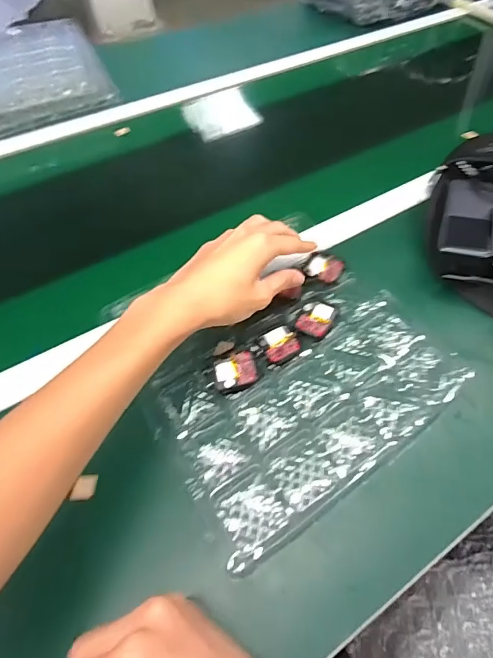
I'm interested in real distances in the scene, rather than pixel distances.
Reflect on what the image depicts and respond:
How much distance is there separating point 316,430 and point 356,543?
0.289 ft

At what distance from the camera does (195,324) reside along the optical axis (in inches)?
13.97

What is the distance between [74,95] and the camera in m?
0.688

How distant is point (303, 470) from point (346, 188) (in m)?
0.417

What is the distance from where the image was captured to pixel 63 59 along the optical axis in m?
0.710

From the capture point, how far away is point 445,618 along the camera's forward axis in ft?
2.831

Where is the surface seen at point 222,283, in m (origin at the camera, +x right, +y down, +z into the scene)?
(-0.019, -0.041, 0.365)

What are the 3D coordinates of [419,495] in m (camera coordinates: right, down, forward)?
(0.145, 0.135, 0.359)

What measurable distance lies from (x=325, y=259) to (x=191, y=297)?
18.4 cm

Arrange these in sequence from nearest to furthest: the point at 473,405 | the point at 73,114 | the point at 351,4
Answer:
the point at 473,405
the point at 73,114
the point at 351,4

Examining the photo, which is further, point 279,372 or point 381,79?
point 381,79

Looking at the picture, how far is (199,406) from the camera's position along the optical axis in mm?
410

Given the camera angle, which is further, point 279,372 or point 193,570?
point 279,372

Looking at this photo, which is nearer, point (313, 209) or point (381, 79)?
point (313, 209)

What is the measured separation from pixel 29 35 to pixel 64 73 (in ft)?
0.651

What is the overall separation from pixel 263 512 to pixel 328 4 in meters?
1.070

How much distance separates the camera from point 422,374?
1.304 feet

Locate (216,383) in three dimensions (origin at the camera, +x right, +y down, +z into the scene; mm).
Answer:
(-25, 48, 417)

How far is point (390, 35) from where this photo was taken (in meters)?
0.888

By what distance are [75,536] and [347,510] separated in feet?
0.732

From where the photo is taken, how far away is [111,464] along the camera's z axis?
0.395 meters

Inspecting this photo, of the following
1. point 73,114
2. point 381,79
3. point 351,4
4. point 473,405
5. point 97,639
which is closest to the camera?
point 97,639

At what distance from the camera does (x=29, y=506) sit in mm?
268
